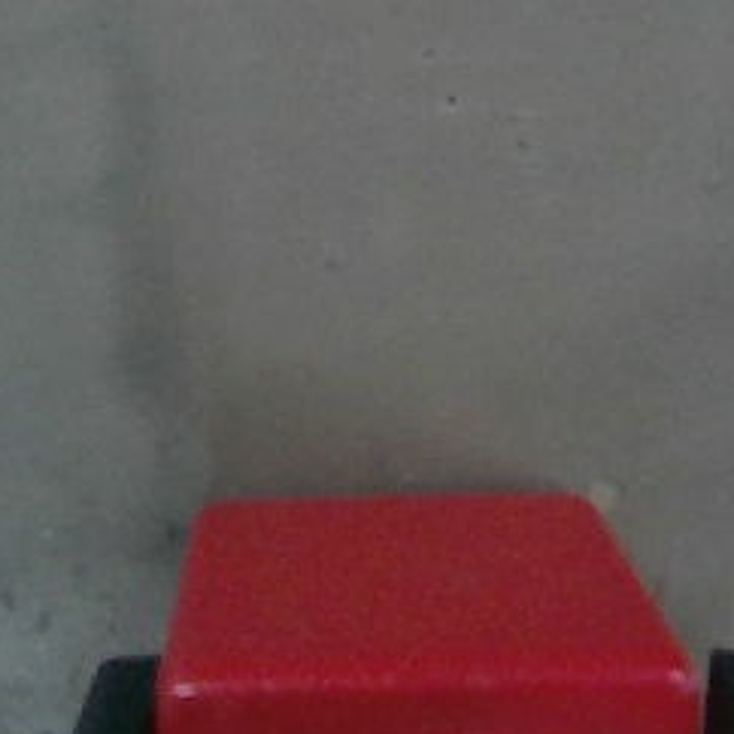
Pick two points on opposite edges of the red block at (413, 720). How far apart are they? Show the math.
Real span: about 4.8 cm
Opposite edges: (159, 720), (699, 720)
Span in the image = 699 - 159 = 540 px
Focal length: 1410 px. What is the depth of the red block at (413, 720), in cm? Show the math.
Distance = focal length * real span / span in the image = 1410 * 4.8 / 540 = 12.5 cm
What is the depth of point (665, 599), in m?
0.175
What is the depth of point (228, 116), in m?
0.166
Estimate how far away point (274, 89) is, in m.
0.166
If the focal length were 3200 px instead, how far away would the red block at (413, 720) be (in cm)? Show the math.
Distance = focal length * real span / span in the image = 3200 * 4.8 / 540 = 28.4 cm
